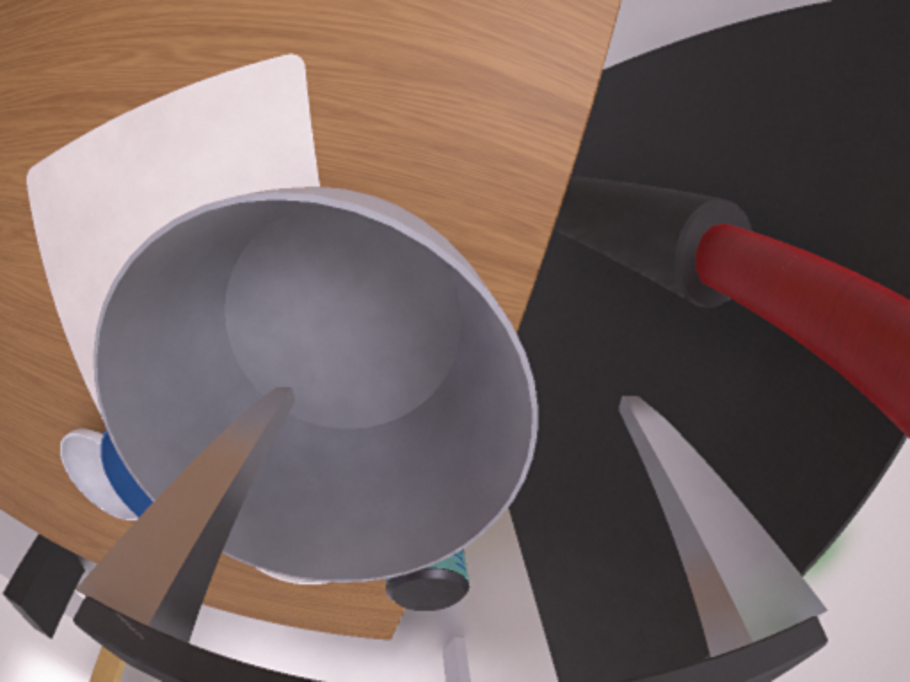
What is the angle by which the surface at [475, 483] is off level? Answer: 89°
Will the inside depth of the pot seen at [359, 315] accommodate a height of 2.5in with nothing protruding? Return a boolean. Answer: true
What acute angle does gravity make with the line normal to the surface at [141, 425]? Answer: 89°
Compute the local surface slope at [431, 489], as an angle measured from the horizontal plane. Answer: 87°
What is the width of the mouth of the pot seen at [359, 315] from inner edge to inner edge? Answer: 7.8in
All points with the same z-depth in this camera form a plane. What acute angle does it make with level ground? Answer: 25°
